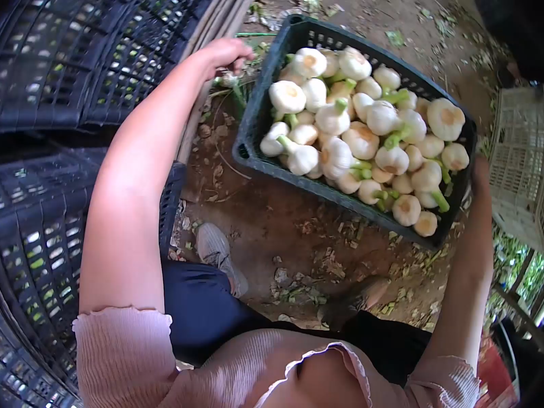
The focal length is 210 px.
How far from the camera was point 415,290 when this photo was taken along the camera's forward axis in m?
0.582

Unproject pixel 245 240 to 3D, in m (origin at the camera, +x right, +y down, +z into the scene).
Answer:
(-0.075, 0.102, 0.587)

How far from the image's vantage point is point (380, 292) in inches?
21.55

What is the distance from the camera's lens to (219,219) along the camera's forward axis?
1.917 ft

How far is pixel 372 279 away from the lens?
1.908 feet

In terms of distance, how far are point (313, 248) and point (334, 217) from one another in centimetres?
10.7

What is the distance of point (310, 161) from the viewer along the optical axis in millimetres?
308

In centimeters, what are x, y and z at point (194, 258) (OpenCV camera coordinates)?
(-25.1, 17.7, 64.0)

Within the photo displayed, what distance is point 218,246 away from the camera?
55.5 centimetres

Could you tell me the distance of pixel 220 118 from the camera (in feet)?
1.718

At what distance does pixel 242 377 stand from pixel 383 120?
1.241ft

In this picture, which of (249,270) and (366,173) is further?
(249,270)

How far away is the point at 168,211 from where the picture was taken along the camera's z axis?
18.20 inches

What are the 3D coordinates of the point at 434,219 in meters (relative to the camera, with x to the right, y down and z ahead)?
(0.307, 0.025, 0.310)

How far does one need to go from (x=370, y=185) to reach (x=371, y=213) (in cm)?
6.5

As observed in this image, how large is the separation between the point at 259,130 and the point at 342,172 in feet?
0.523

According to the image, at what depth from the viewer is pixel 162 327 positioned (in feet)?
0.411

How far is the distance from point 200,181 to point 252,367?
0.454m

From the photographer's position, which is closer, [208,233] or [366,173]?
[366,173]

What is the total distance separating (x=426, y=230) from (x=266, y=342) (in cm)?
33.0
